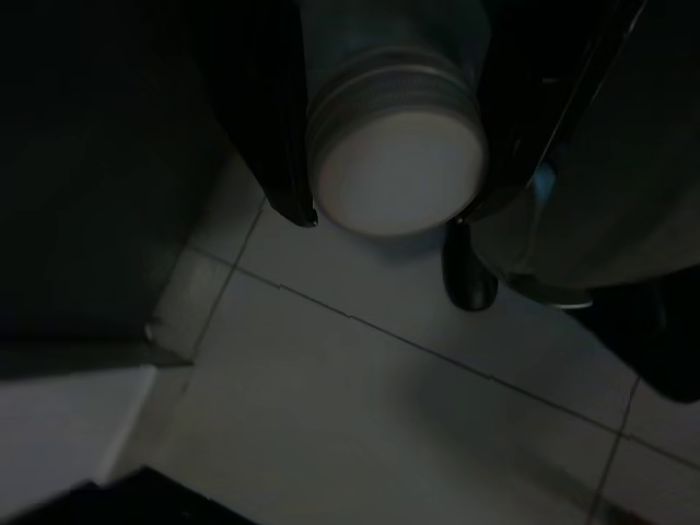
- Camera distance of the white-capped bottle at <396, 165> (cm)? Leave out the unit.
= 7.7
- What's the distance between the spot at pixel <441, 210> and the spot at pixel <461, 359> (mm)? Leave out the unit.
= 538
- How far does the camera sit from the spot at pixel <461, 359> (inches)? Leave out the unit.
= 23.3
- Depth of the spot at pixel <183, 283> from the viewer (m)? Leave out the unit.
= 0.632
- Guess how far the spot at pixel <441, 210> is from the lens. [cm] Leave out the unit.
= 8.7
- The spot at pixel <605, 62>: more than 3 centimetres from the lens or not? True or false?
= true
